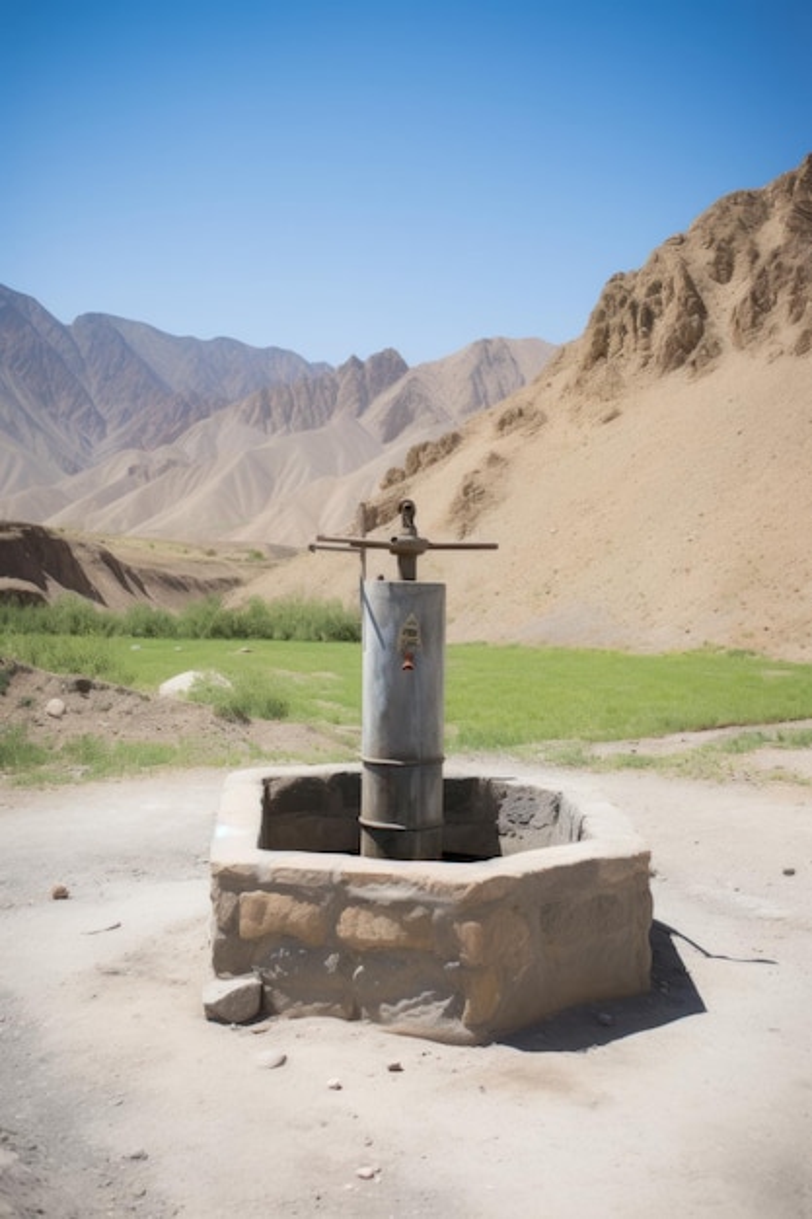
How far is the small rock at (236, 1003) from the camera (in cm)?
560.2
